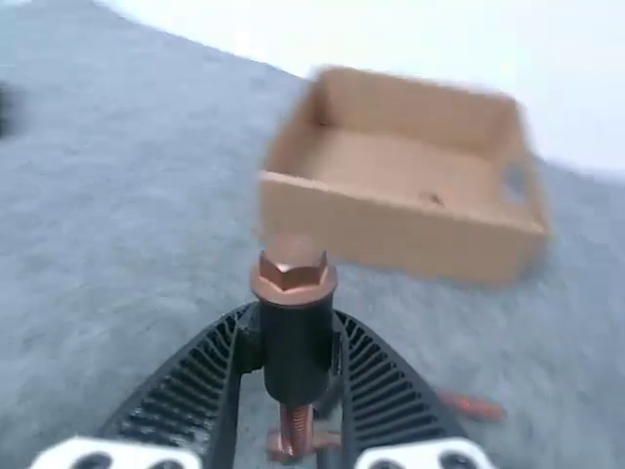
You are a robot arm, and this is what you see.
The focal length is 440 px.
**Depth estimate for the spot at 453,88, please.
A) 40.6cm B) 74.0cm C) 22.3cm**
A

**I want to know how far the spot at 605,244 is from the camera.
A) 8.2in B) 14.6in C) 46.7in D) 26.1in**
B

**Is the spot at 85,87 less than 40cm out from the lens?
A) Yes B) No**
B

